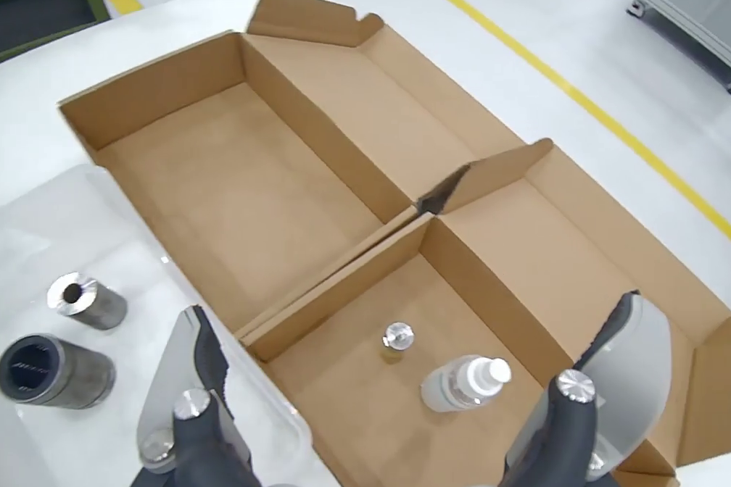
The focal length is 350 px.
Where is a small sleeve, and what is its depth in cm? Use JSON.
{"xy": [86, 303], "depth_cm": 28.0}
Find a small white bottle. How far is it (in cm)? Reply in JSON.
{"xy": [465, 383], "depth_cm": 24.1}
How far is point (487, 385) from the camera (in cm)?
23.2
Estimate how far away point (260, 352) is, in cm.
29.7
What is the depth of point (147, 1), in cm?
133.5
